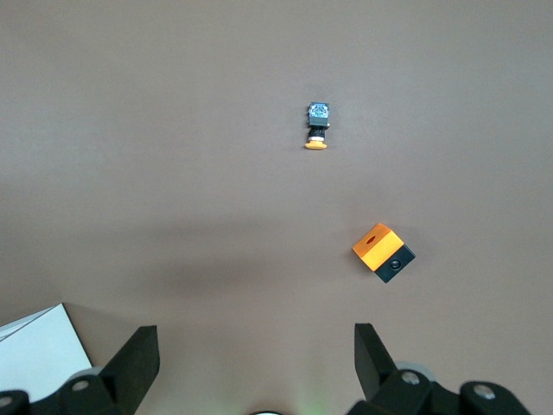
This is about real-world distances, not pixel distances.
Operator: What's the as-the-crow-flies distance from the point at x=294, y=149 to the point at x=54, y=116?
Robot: Around 453 mm, point to point.
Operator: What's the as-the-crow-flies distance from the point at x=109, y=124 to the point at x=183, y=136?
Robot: Around 141 mm, point to point.
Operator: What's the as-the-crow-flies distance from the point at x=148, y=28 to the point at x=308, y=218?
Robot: Around 452 mm, point to point.
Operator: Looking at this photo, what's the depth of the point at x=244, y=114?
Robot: Somewhere near 616 mm.
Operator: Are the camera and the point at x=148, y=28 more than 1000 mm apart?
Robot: no
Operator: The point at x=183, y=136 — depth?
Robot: The point at x=183, y=136 sits about 622 mm away.
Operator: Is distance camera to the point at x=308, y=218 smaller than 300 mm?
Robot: no
